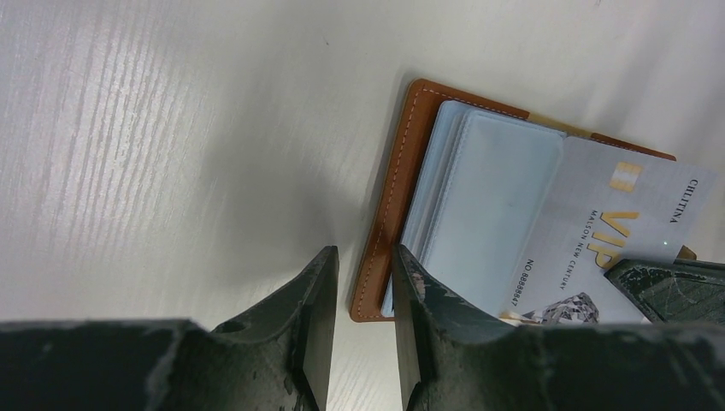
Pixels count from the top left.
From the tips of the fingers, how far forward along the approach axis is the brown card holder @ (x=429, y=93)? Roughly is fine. The brown card holder @ (x=429, y=93) is 0.04 m ahead.
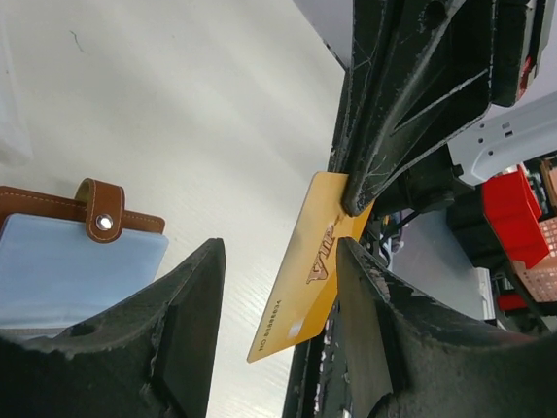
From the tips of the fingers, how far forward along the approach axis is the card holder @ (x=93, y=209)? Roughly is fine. The card holder @ (x=93, y=209) is 0.06 m ahead.
